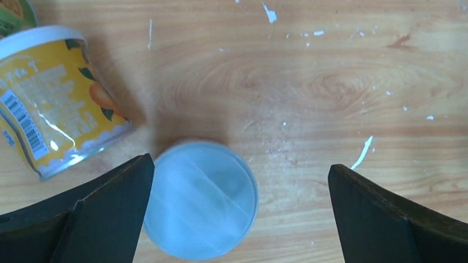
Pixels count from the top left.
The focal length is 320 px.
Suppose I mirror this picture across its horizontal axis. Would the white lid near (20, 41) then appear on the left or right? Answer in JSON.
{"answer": "left"}
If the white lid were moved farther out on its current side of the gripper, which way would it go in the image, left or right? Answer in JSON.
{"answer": "left"}
